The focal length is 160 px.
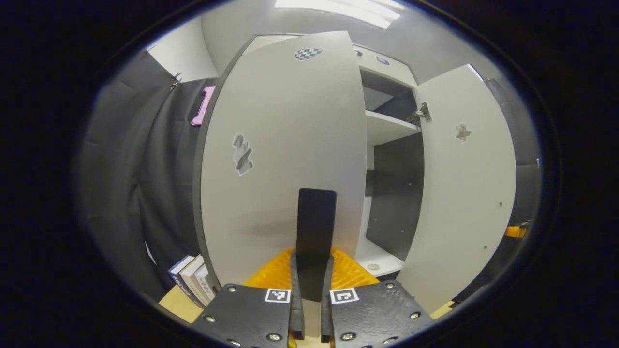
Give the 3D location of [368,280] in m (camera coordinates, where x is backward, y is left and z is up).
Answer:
(-0.070, -0.037, -0.074)

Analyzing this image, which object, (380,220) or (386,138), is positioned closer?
(386,138)

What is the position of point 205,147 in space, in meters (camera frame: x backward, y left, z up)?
(-0.222, 0.180, 0.056)

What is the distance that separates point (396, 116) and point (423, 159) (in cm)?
21.6

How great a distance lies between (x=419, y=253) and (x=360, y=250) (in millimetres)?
238

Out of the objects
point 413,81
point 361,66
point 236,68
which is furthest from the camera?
point 413,81

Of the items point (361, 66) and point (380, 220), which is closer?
point (361, 66)

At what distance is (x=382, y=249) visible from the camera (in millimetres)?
468

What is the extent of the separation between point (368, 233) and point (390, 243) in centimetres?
15.5

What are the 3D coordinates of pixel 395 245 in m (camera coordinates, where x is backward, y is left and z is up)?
(-0.403, -0.288, -0.262)

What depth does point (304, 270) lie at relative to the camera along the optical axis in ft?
0.346

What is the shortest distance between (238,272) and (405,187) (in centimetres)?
49.9

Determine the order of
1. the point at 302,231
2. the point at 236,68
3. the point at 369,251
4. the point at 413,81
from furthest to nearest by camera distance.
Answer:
the point at 369,251 > the point at 413,81 > the point at 236,68 > the point at 302,231

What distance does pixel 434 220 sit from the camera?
0.860 feet

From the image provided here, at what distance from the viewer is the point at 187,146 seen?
0.613m

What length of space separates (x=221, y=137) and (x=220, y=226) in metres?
0.173

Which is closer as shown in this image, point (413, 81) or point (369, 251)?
point (413, 81)

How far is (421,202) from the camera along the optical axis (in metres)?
0.323

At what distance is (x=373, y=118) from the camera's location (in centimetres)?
33.4

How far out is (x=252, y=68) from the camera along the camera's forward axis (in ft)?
0.761

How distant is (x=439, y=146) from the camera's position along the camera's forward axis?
10.40 inches

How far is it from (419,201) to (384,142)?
0.934ft

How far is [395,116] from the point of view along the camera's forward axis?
0.445 metres
